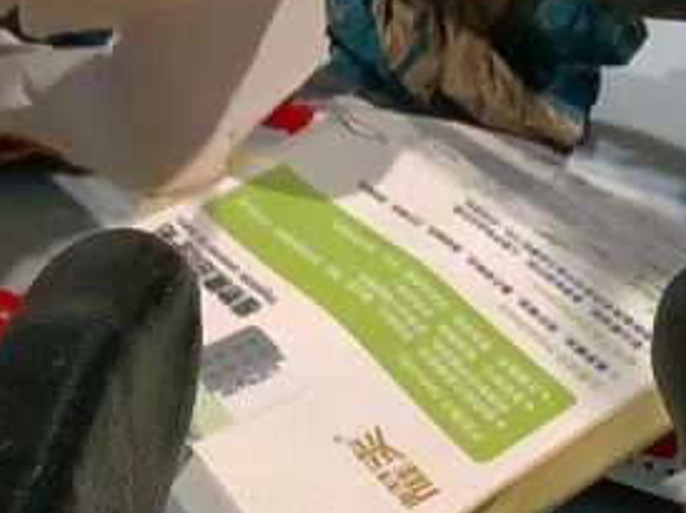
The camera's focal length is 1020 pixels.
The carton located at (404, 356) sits 6.7 inches from the camera.
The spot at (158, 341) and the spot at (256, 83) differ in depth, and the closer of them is the spot at (158, 341).
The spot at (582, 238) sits 7.9 inches from the camera.
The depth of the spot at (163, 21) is 8.9 inches.
